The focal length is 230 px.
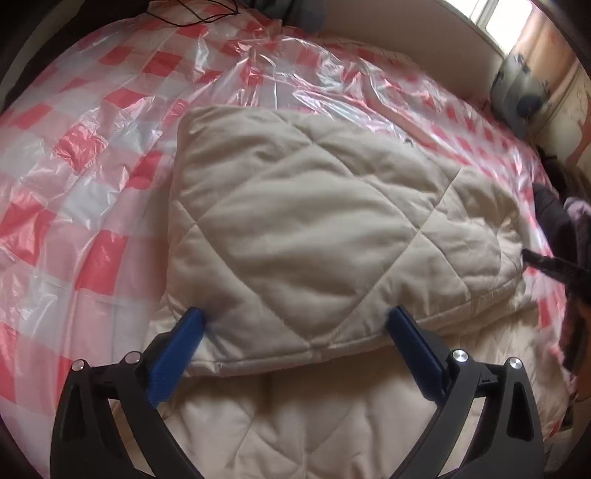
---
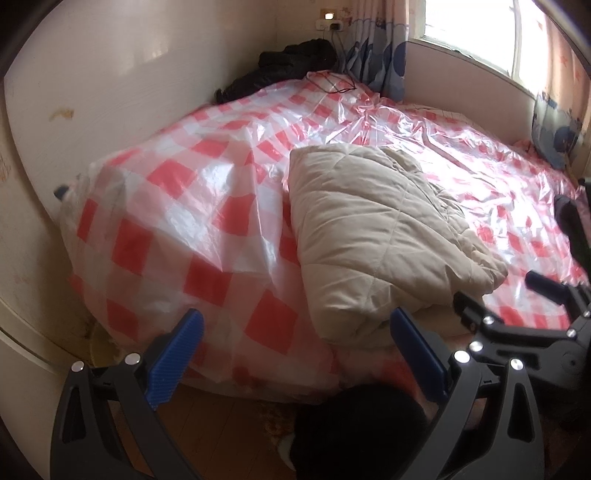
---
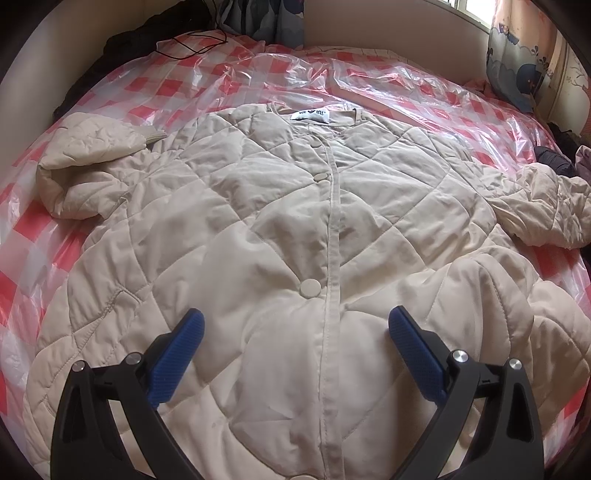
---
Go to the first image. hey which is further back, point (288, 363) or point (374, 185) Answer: Point (374, 185)
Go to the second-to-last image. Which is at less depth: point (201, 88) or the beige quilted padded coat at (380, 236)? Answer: The beige quilted padded coat at (380, 236)
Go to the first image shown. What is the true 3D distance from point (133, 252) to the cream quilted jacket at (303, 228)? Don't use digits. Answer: Thirteen centimetres
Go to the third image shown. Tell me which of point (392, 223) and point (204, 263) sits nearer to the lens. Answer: Point (204, 263)
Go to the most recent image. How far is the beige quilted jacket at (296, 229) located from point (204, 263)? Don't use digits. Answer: Seven centimetres
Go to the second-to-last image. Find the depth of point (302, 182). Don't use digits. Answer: Thirty-one centimetres
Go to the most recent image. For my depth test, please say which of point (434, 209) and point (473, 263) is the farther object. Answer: Point (434, 209)
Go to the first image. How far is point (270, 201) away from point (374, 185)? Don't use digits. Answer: Six centimetres
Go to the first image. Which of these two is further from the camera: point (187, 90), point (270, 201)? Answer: Point (187, 90)
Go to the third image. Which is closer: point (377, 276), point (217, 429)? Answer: Point (217, 429)
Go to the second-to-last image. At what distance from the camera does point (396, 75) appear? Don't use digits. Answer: Seventy-nine centimetres
